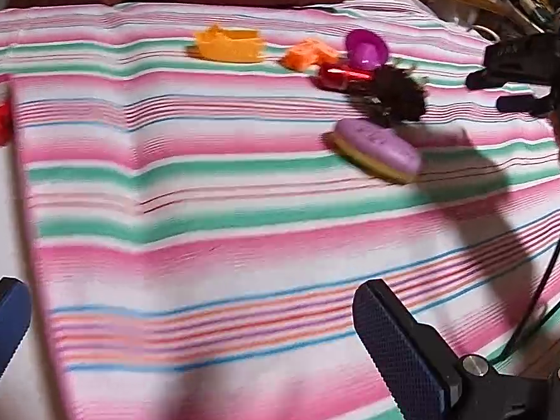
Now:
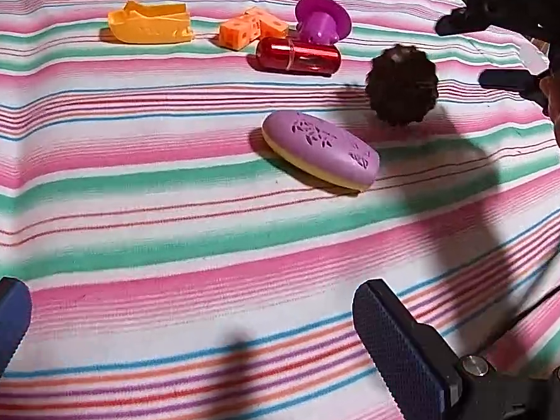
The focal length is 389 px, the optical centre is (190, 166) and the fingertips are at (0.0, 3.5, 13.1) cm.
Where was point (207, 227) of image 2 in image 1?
[300, 201]
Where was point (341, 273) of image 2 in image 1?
[402, 237]
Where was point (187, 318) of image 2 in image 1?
[295, 263]
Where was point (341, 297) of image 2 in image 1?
[405, 253]
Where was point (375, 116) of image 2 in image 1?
[414, 127]
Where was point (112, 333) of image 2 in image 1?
[240, 274]
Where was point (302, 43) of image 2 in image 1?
[352, 68]
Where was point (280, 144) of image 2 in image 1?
[347, 143]
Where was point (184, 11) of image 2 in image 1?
[257, 37]
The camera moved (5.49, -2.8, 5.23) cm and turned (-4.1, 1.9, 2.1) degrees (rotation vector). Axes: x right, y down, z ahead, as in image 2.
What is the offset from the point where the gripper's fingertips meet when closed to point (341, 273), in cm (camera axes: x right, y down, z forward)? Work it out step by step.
In image 1: (402, 237)
Lens distortion: significant, but it mostly cancels in the depth
Corrected for the turn = (402, 237) rotated by (4.1, -1.9, -2.1) degrees = (386, 200)
Disparity in y = 200 - 273 = -73 px
Pixels from centre = 200 - 166 = 34 px
Depth = (focal length · move down - pixels from centre · move ahead) / disparity = (389 · (-2.8) - 34 · 5.23) / (-73) = (-1089.2 - 177.82) / (-73) = -1267.02 / (-73) = 17.4 cm
Right of the camera ≈ 7.4 cm
Down from the camera ≈ 5.2 cm
Offset = (right, down, depth) - fingertips = (7.4, 5.2, 17.4) - (0.0, 3.5, 13.1) = (7.4, 1.7, 4.3) cm
If I closed now, would that point be between the fingertips? no
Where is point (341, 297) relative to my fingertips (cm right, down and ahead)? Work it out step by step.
In image 1: (405, 253)
Lens distortion: significant, but it mostly cancels in the depth
Corrected for the turn = (405, 253) rotated by (4.1, -1.9, -2.1) degrees = (388, 216)
Disparity in y = 216 - 297 = -81 px
Pixels from centre = 216 - 166 = 50 px
Depth = (focal length · move down - pixels from centre · move ahead) / disparity = (389 · (-2.8) - 50 · 5.23) / (-81) = (-1089.2 - 261.5) / (-81) = -1350.7 / (-81) = 16.7 cm
Right of the camera ≈ 7.2 cm
Down from the camera ≈ 6.2 cm
Offset = (right, down, depth) - fingertips = (7.2, 6.2, 16.7) - (0.0, 3.5, 13.1) = (7.2, 2.7, 3.6) cm
If I closed now, would that point be between the fingertips? no
